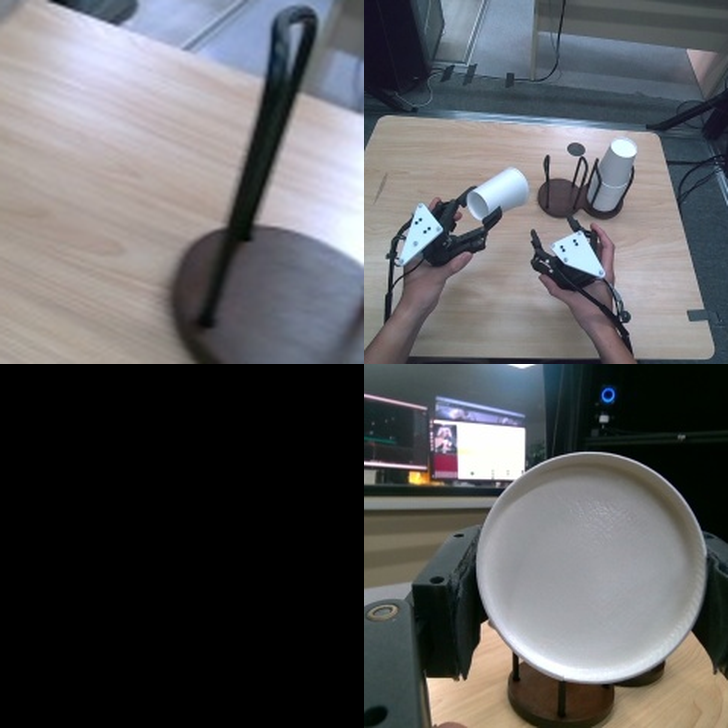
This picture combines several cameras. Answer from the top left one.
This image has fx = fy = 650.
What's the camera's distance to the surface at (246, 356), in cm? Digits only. 25.7
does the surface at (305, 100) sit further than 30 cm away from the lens Yep.
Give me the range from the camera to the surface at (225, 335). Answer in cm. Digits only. 26.3
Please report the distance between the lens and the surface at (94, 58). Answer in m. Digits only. 0.471
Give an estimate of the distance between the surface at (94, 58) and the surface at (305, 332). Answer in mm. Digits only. 273
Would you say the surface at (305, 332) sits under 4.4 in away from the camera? Nope.
